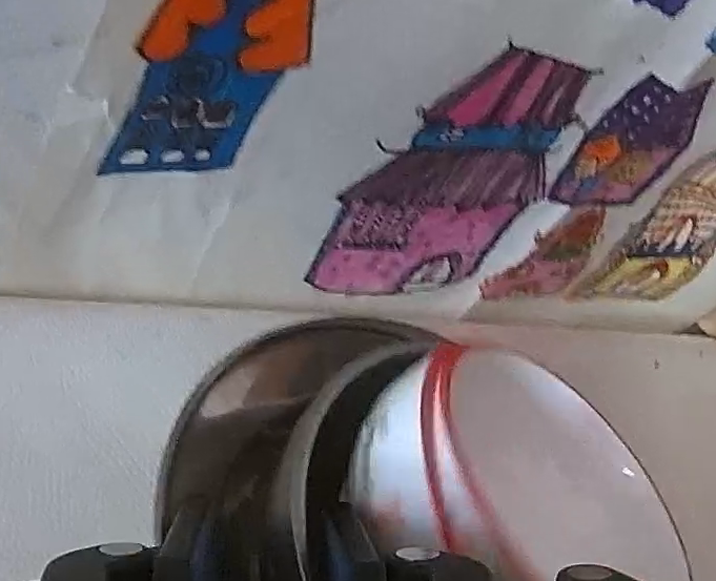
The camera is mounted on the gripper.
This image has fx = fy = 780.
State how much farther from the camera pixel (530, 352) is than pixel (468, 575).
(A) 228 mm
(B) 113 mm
A
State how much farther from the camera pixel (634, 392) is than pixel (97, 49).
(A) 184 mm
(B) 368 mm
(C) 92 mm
A
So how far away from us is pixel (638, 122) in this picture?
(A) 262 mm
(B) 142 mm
A
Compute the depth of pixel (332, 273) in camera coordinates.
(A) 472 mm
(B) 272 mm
B
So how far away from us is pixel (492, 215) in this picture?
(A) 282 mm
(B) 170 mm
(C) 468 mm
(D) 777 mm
A
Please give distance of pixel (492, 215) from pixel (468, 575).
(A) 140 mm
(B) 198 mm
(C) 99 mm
B
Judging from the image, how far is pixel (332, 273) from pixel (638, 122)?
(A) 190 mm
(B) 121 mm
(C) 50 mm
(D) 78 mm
B
